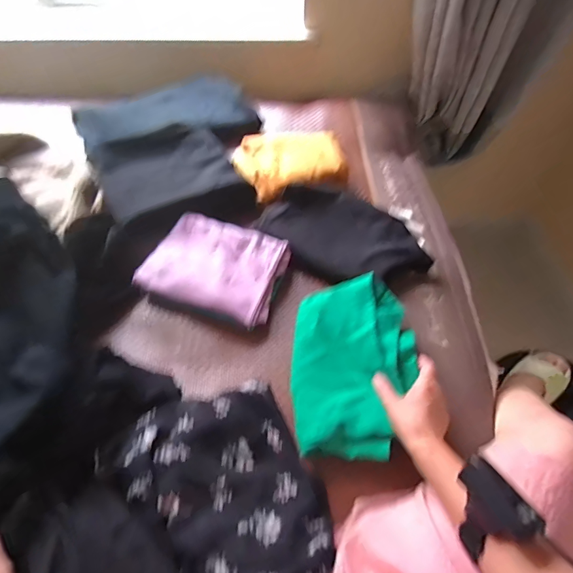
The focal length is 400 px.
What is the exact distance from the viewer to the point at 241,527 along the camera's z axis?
0.42m

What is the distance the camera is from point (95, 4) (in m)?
1.08

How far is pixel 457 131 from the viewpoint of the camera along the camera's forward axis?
3.405ft

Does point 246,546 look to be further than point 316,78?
No

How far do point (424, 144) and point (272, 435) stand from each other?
0.94 metres

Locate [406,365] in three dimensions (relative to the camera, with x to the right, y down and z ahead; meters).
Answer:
(0.167, 0.110, 0.553)

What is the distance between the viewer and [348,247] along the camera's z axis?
2.363 ft

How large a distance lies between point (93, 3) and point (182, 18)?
24.8cm

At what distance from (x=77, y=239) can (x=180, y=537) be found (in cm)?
50.7

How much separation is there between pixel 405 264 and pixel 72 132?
2.588 feet

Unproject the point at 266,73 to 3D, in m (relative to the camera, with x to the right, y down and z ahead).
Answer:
(-0.055, -0.584, 1.088)

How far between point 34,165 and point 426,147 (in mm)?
986

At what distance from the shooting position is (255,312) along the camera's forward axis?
2.050 feet

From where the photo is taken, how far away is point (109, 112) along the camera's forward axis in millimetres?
885

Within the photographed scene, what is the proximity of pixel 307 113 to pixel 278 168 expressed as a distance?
0.992ft

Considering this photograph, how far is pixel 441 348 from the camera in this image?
617 mm

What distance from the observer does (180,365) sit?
1.958 ft

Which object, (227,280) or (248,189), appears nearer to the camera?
(227,280)

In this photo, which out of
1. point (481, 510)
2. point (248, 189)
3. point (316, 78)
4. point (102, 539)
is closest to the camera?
point (481, 510)

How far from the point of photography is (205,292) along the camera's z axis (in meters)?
0.63

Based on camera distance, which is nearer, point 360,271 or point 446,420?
point 446,420

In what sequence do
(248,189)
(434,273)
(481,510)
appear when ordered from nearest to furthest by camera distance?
(481,510), (434,273), (248,189)

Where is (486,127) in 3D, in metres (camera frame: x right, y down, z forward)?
(0.512, -0.408, 1.018)
